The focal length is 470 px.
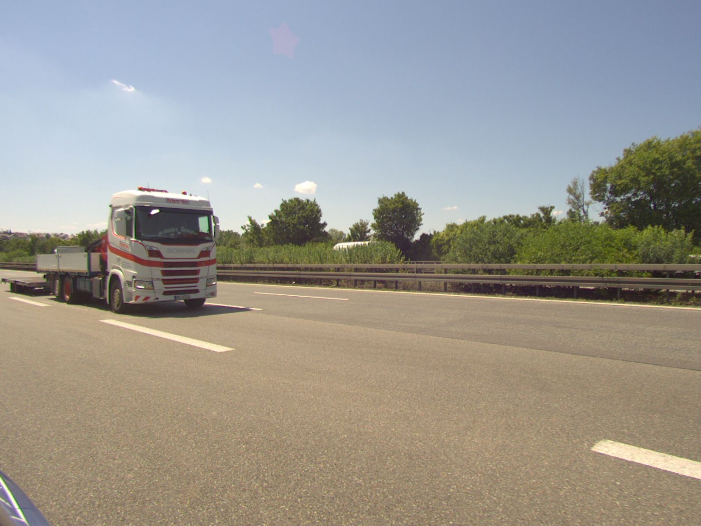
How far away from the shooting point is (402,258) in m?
23.3

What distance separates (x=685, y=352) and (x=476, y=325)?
13.0 ft

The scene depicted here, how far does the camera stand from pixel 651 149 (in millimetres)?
33877

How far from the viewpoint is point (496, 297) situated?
16.7m

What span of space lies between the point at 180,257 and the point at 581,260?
1335 cm

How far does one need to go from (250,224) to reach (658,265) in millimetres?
62648

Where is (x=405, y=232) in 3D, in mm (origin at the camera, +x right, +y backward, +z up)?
(6030, -50668, 3252)

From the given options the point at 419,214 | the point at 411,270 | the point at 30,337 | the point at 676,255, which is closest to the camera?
the point at 30,337

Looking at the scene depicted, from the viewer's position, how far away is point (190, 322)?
12.1 m

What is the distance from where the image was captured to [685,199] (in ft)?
112

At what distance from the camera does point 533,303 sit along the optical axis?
47.1ft

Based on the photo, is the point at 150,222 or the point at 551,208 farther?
the point at 551,208

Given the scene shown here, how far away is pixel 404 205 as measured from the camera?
48.4 m

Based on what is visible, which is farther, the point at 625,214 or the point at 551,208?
the point at 551,208

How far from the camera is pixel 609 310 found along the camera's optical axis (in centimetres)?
1213

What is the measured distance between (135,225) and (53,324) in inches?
213

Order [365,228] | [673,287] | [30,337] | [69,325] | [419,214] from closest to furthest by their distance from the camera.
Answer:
[30,337] < [69,325] < [673,287] < [419,214] < [365,228]

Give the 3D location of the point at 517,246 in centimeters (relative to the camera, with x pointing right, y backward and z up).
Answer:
(640, -1764, 60)

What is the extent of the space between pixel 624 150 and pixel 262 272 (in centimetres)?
2827

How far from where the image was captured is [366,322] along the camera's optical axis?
1105 centimetres

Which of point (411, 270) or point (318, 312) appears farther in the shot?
point (411, 270)

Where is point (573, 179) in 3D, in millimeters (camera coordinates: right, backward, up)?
(18783, -38376, 6864)

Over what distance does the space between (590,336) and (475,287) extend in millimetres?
9840
